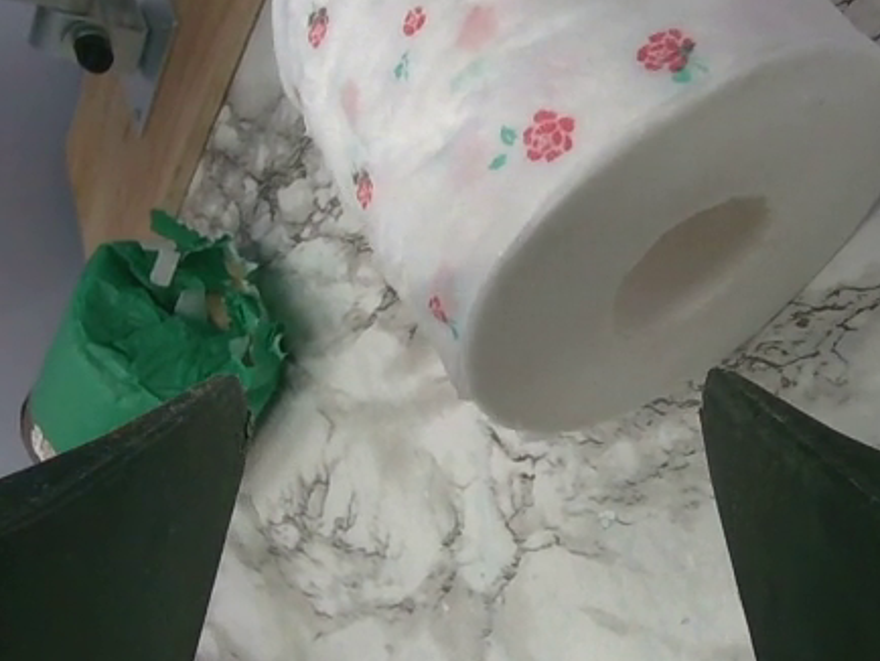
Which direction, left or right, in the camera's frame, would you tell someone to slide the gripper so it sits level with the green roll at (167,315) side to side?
left

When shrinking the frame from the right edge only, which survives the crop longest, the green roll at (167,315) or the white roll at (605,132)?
the green roll

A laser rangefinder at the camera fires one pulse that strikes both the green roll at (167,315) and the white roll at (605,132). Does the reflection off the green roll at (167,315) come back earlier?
no

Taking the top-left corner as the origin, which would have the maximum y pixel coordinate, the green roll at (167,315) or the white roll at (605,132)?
the green roll

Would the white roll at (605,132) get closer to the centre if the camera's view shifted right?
yes

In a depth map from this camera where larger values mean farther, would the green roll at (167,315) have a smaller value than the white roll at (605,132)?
no

